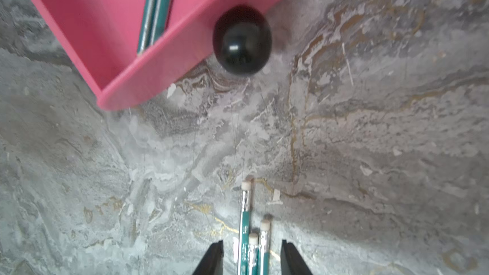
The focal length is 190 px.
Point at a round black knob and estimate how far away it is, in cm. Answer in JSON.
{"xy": [242, 35], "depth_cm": 8.8}
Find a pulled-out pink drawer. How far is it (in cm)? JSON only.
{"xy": [91, 9], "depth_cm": 12.7}
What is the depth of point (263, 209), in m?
0.140
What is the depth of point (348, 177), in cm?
12.2
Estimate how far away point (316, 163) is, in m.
0.128
